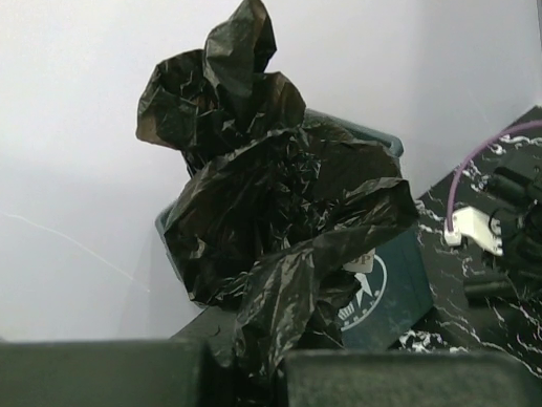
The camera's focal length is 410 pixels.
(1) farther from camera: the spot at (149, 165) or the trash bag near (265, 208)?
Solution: spot at (149, 165)
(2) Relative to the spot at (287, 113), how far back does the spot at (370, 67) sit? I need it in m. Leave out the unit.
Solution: 0.641
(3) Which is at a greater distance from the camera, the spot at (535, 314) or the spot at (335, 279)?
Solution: spot at (535, 314)
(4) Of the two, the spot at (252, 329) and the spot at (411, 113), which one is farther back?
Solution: spot at (411, 113)
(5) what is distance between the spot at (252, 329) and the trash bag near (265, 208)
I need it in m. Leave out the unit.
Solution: 0.034
